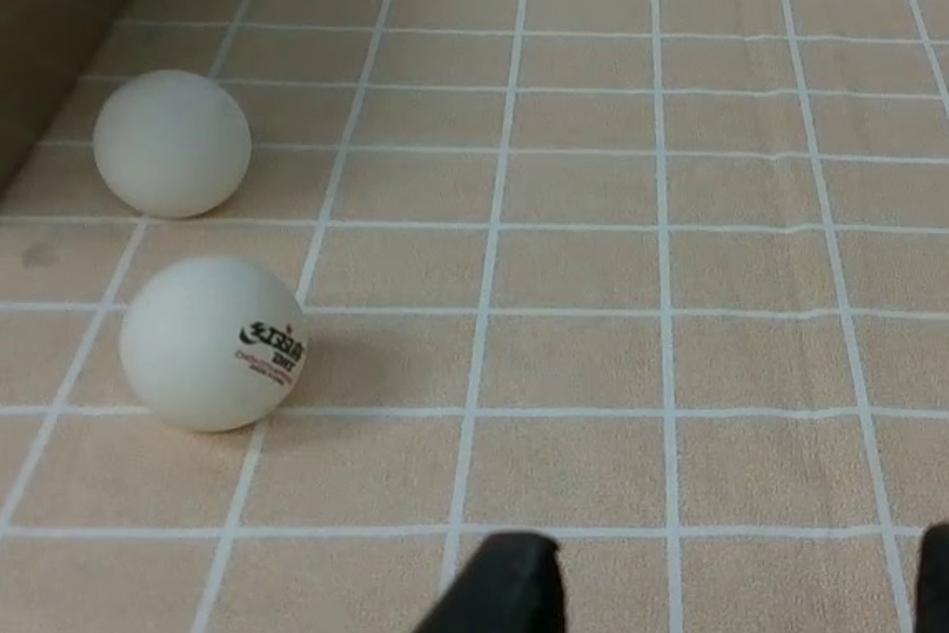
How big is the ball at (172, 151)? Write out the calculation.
Physical size ≈ 4.0 cm
Endpoints: (172, 70), (172, 219)
Apparent size = 219 - 70 = 149 px
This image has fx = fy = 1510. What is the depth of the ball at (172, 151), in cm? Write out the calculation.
Depth = focal length · physical size / apparent size = 1510 · 4.0 / 149 = 40.5 cm
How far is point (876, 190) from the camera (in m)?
0.451
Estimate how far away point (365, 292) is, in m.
0.399
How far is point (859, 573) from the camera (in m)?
0.326
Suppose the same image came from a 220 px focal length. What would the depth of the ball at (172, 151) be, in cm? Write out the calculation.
Depth = focal length · physical size / apparent size = 220 · 4.0 / 149 = 5.9 cm
